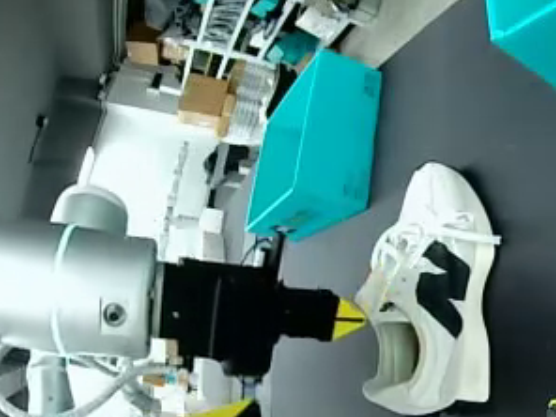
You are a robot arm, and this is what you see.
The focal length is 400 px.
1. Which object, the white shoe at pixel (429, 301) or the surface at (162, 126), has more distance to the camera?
The surface at (162, 126).
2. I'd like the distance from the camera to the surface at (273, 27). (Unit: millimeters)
3664 millimeters.
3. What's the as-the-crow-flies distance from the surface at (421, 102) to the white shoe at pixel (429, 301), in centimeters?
35.9 centimeters.
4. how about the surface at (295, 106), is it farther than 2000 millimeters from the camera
No.
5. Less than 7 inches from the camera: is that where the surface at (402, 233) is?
No.
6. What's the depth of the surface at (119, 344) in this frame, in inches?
10.3 inches.
